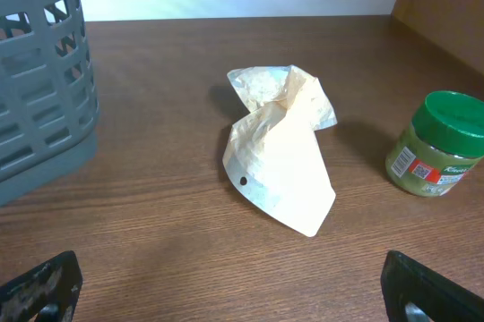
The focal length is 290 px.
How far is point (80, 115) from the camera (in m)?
0.251
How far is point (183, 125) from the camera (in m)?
0.342
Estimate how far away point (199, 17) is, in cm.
56.9
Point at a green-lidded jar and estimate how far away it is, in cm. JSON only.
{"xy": [454, 132], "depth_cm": 23.8}
